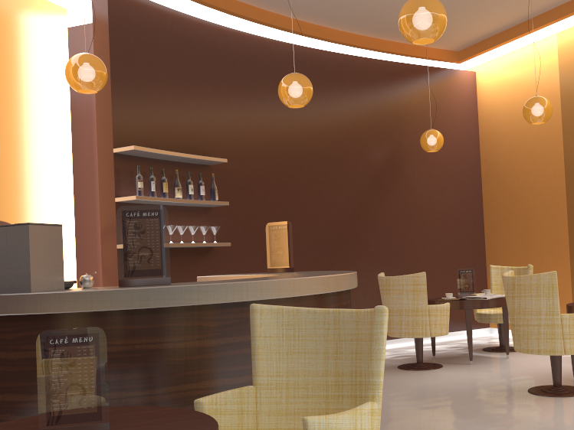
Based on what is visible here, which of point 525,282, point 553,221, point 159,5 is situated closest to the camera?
point 525,282

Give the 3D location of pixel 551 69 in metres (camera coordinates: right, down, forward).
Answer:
(3.34, -1.84, 8.50)

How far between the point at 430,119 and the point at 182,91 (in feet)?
12.6

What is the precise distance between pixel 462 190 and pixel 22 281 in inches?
285

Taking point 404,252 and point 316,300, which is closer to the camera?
point 316,300

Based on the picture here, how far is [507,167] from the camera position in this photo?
30.2ft

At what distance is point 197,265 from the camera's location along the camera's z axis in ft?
23.0

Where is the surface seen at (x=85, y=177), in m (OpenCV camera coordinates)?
(-2.12, -0.39, 7.30)

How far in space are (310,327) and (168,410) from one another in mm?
716

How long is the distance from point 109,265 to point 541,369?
4.26 metres

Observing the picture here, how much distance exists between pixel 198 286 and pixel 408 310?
154 inches

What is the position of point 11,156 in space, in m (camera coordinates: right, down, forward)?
(-2.43, -0.51, 6.13)

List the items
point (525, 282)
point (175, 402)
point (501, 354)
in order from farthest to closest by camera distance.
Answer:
point (501, 354) > point (525, 282) > point (175, 402)

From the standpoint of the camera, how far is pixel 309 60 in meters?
8.39

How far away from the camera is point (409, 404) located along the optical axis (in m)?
5.34

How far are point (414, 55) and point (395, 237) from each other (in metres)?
2.46

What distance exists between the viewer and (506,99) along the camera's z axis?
921 cm

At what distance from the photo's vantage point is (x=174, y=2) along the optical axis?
7062 mm

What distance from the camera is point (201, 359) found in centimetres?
335

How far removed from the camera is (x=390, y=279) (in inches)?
273

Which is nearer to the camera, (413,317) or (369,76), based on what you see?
(413,317)

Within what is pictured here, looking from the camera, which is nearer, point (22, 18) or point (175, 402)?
point (175, 402)

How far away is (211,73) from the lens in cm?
738
